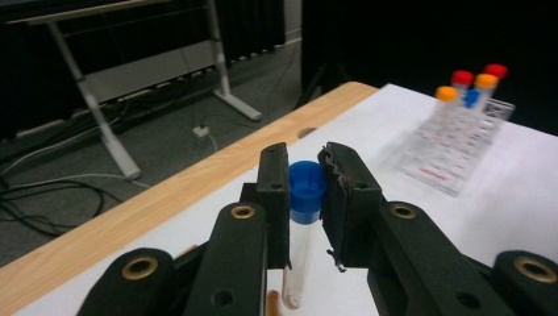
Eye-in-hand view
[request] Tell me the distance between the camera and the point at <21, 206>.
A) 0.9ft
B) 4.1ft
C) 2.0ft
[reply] B
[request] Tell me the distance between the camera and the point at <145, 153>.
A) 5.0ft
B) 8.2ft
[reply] A
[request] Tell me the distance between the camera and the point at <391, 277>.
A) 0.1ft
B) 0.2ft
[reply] B
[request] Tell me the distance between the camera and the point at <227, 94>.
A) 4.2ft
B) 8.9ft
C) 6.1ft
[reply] C
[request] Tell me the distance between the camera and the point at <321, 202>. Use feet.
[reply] 0.3ft.
